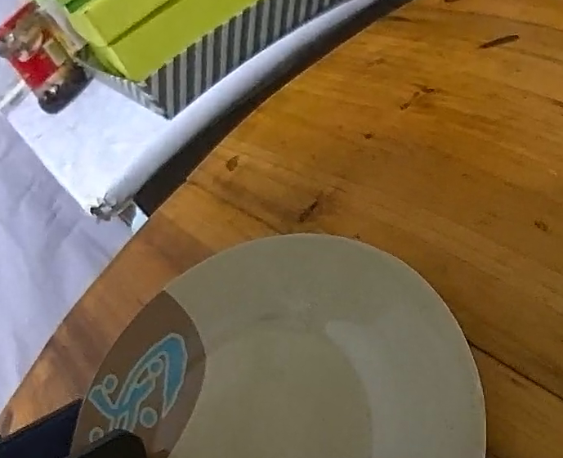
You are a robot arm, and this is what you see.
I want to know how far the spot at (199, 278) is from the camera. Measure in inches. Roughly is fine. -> The spot at (199, 278) sits about 7 in away.
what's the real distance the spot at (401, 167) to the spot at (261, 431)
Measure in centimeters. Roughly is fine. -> approx 12 cm
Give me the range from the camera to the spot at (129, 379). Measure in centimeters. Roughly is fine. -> About 18 cm.
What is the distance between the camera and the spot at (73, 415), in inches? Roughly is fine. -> Approximately 7 in.
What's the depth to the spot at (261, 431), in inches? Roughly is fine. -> Close to 6 in.
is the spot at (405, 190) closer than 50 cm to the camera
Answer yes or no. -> Yes
